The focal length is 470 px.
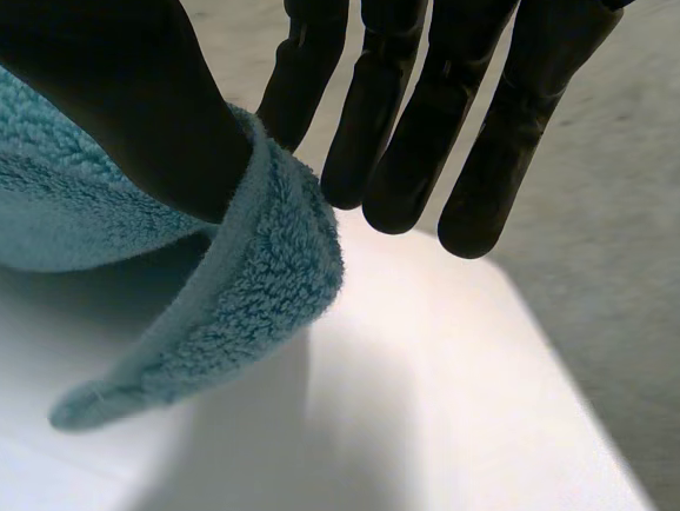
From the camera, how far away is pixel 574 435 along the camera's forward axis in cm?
32.2

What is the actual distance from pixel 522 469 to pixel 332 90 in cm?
51.4

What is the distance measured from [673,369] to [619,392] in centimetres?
8.3

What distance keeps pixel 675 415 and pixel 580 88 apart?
0.533m

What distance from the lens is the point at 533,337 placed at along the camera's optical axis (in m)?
0.464

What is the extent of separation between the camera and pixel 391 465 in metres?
0.239

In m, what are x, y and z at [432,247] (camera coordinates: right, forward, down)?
(0.124, 0.632, -0.011)

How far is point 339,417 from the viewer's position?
26.0 centimetres

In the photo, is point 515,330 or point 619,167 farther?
point 619,167

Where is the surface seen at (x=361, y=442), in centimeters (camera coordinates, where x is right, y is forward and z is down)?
(1.1, 24.8, 9.9)

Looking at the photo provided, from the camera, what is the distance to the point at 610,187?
63.6 centimetres

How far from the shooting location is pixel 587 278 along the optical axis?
0.680 meters

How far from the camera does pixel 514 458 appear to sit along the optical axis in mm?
276

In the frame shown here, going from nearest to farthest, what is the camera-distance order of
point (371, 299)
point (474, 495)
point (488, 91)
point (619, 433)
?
1. point (474, 495)
2. point (371, 299)
3. point (488, 91)
4. point (619, 433)

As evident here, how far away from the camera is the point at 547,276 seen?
68.5 centimetres

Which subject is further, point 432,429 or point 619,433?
point 619,433

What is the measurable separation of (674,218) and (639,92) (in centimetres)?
18.0

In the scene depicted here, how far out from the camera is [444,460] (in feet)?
0.835

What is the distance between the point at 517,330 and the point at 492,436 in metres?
0.200

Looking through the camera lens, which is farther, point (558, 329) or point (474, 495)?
point (558, 329)

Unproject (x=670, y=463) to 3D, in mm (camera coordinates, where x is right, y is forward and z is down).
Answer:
(535, 772, 337)

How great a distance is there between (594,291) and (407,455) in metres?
0.553

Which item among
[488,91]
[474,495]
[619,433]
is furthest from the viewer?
[619,433]
